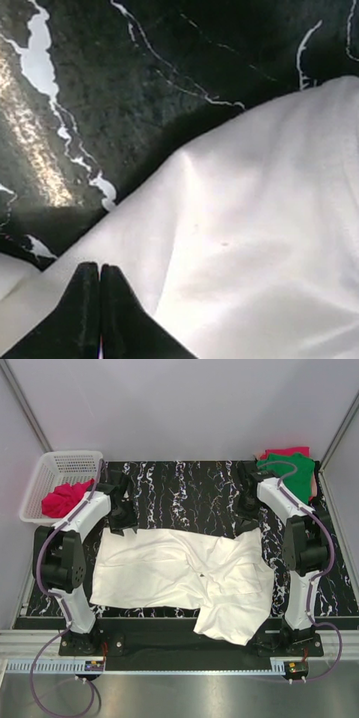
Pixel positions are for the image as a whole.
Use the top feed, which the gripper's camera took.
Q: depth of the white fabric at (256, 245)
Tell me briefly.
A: 0.197 metres from the camera.
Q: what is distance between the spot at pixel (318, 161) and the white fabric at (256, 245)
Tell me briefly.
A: About 0.040 metres.
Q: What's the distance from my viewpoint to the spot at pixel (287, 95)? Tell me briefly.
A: Its depth is about 0.178 metres.
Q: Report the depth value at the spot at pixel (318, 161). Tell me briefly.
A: I'd say 0.173 metres.
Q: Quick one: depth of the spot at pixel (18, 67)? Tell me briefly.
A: The spot at pixel (18, 67) sits about 0.178 metres away.
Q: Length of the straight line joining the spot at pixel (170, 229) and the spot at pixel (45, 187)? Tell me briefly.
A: 0.050 metres
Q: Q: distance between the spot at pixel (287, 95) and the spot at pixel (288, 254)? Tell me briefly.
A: approx 0.055 metres
